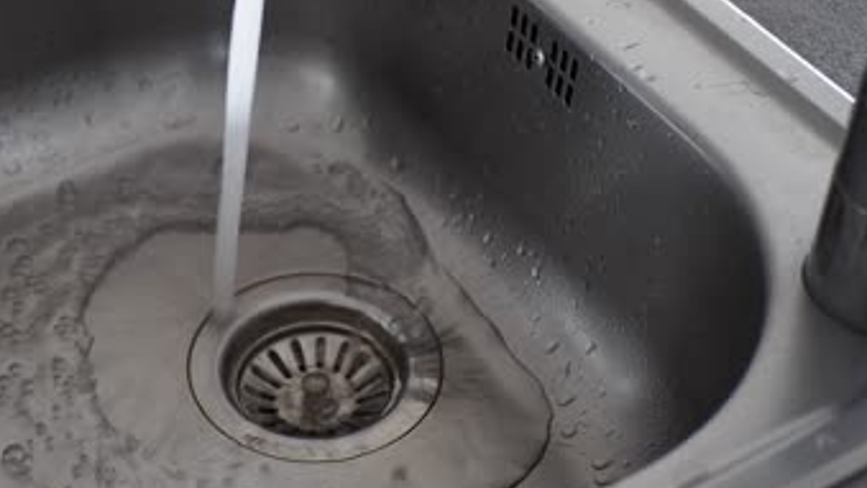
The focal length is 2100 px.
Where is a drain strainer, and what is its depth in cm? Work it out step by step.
Position in the image: (315, 369)
Opposite edges: (190, 374), (441, 361)
Size in pixels = √((441 - 190)² + (374 - 361)²) = 251 px
Real size ≈ 11.2 cm
Depth = focal length · real size / size in pixels = 2100 · 11.2 / 251 = 93.7 cm
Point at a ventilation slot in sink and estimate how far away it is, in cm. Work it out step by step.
Position in the image: (540, 57)
Opposite edges: (512, 8), (574, 100)
Size in pixels = √((574 - 512)² + (100 - 8)²) = 111 px
Real size ≈ 4.7 cm
Depth = focal length · real size / size in pixels = 2100 · 4.7 / 111 = 88.9 cm
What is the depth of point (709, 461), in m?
0.709
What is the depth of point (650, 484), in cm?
70.3
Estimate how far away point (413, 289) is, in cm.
95.0
